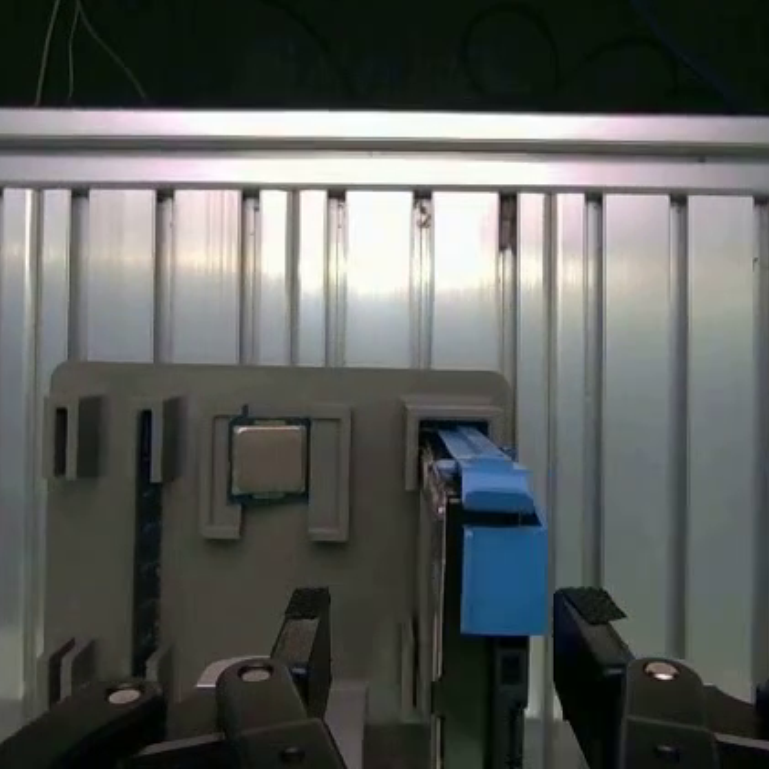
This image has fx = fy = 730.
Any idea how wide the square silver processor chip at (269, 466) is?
3.2 centimetres.
